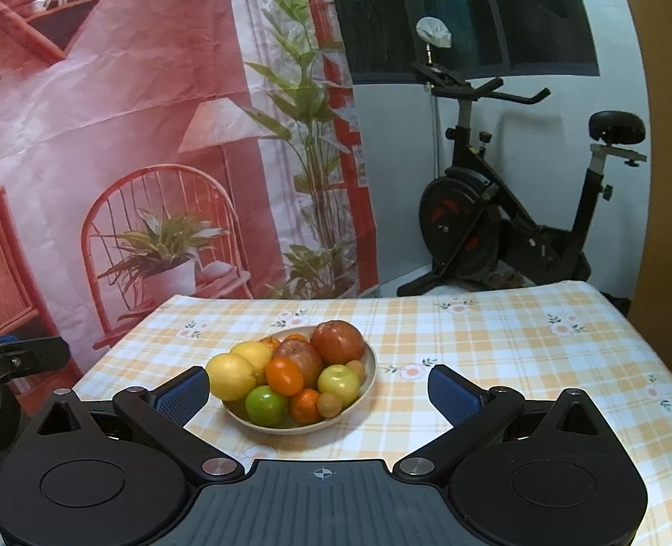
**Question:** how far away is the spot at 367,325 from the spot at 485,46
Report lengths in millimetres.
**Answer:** Roughly 1629 mm

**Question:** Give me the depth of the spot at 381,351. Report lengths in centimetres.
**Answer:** Roughly 44.8 cm

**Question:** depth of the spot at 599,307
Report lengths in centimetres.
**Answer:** Roughly 42.7 cm

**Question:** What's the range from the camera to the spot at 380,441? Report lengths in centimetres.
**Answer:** Roughly 30.8 cm

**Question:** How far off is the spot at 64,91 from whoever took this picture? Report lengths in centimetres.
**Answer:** Roughly 46.5 cm

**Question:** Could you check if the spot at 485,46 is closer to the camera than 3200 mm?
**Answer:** Yes

